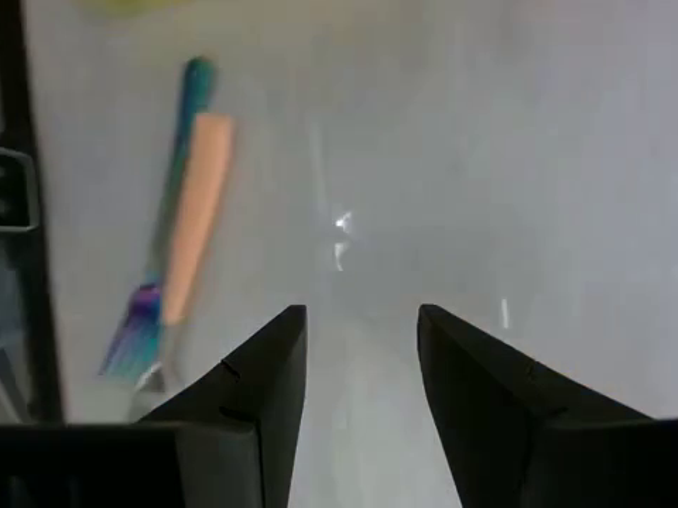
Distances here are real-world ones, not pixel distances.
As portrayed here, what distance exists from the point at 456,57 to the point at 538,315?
0.135m

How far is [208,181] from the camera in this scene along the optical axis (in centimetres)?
23.4

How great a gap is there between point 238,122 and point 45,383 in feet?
0.605

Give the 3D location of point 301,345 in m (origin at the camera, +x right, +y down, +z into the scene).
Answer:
(-0.008, 0.018, 0.094)

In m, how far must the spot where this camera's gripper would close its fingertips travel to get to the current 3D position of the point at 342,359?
0.134

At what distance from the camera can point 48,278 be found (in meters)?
0.257

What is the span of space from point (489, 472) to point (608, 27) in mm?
234

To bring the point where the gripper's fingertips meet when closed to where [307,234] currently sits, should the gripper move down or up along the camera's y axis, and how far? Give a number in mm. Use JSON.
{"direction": "up", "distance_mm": 28}

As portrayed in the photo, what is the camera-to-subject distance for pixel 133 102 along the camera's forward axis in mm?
251

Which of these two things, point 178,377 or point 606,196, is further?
point 178,377

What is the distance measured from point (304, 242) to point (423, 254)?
0.061 meters

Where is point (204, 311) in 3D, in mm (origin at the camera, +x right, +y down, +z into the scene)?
(-72, 30, 246)

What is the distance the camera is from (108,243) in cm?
25.3

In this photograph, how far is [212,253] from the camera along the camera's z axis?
244 mm

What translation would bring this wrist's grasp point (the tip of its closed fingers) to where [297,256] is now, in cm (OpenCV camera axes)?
(-3.0, -1.7, 13.1)

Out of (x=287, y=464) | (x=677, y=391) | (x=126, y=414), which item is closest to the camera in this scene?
(x=287, y=464)

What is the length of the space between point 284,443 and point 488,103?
7.98 inches

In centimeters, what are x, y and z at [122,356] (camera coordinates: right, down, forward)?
(-11.8, 5.5, 24.7)

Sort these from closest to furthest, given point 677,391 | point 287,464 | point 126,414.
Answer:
point 287,464, point 677,391, point 126,414

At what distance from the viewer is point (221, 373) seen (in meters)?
0.072

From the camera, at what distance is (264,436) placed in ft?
0.212

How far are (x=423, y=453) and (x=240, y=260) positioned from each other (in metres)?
0.136

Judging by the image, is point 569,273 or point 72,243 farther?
point 72,243

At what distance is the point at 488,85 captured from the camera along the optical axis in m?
0.230

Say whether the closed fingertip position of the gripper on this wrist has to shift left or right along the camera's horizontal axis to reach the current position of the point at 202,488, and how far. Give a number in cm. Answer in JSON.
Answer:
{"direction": "left", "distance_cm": 2.0}

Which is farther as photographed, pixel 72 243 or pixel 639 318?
pixel 72 243

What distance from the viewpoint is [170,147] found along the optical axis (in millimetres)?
248
